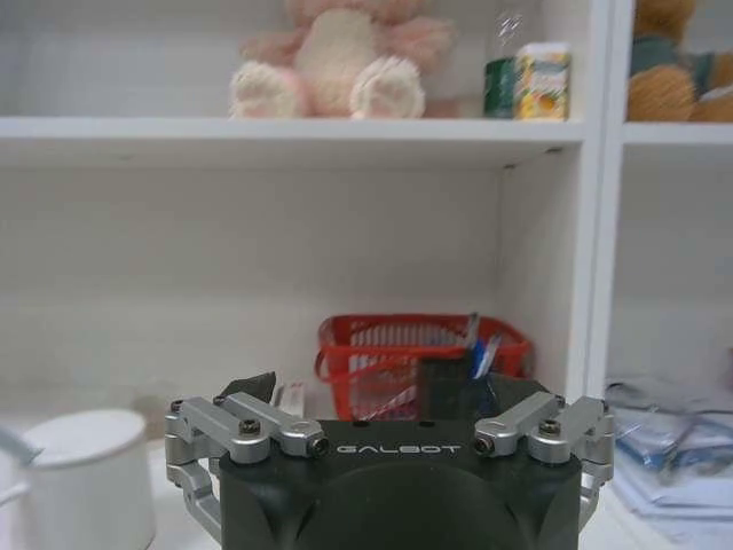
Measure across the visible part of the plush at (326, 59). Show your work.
Real size ≈ 23.0 cm
Endpoints: (245, 59), (442, 59)
Size in pixels = 442 - 245 = 197 px
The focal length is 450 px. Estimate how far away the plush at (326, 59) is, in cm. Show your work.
Depth = focal length * real size / size in pixels = 450 * 23.0 / 197 = 52.5 cm
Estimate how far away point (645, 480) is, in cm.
41.3
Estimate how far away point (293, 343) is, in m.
0.67
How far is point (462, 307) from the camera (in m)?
0.67
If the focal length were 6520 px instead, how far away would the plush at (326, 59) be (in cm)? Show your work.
Depth = focal length * real size / size in pixels = 6520 * 23.0 / 197 = 761.2 cm
